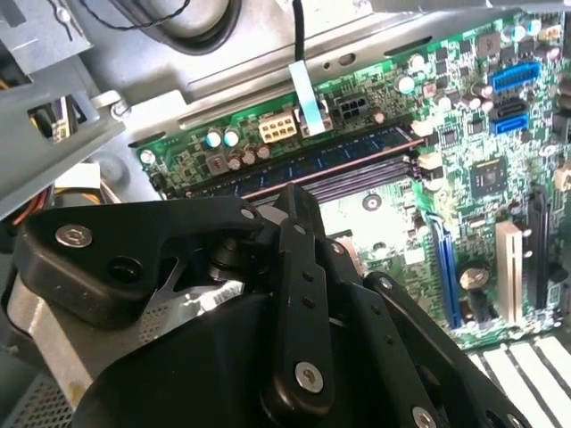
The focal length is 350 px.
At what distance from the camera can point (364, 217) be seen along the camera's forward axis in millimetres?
227

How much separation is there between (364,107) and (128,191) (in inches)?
6.11

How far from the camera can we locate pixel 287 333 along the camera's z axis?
0.069 metres

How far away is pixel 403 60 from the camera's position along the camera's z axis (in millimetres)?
181

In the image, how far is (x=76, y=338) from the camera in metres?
0.063

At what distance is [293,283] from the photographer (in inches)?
3.36

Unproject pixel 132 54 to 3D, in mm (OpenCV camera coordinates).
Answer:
(-83, -87, 191)

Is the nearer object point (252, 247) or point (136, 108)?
point (252, 247)

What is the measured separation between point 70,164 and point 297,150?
11.3 cm

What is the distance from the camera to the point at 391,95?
0.622 ft

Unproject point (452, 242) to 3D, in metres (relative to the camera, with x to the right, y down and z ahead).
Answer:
(0.114, 0.019, 0.238)

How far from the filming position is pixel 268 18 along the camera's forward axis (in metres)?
0.184

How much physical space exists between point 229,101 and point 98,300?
158 mm

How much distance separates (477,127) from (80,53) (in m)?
0.223

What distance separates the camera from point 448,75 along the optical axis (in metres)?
0.185

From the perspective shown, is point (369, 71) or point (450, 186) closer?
point (369, 71)
